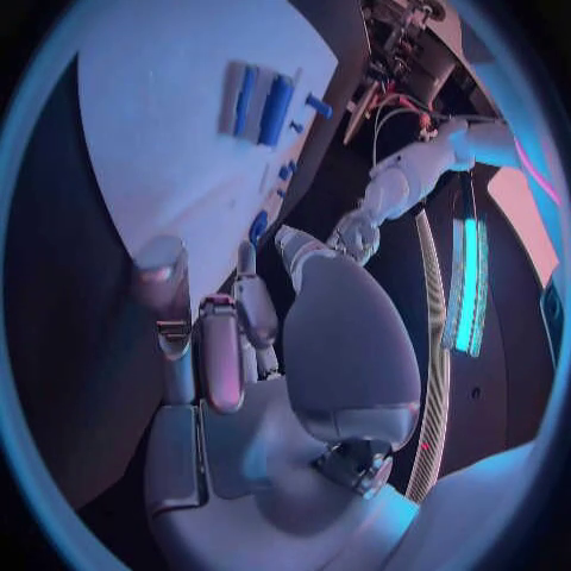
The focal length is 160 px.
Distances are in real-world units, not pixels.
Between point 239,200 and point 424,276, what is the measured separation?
7.512 ft

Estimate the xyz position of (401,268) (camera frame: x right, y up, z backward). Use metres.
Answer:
(1.280, 0.137, -1.439)

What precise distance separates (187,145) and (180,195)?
0.123ft

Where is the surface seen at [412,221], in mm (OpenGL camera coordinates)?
(2016, 776, -1933)

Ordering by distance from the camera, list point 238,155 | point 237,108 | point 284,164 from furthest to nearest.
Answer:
1. point 284,164
2. point 238,155
3. point 237,108

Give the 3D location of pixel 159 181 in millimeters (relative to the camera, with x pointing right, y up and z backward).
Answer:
(-94, 63, -92)

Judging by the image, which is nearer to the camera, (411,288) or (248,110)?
(248,110)

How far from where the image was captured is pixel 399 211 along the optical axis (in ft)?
0.96

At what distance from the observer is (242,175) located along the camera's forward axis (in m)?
0.19

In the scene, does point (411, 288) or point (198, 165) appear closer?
point (198, 165)

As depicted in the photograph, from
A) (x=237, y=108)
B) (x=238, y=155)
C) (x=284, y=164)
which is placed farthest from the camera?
(x=284, y=164)

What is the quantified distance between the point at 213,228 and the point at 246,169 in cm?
7.9

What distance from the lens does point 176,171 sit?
101mm

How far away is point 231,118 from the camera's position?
0.379 ft

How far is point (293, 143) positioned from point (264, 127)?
0.16 metres

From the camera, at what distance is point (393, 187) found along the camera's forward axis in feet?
0.88

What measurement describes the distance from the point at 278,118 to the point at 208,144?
2.91 inches

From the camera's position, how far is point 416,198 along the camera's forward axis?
0.27 metres

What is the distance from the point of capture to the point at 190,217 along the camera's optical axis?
14.8cm

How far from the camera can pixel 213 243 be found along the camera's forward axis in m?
0.22

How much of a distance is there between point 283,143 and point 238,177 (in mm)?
108

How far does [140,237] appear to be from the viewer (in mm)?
99

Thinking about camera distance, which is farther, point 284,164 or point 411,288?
point 411,288
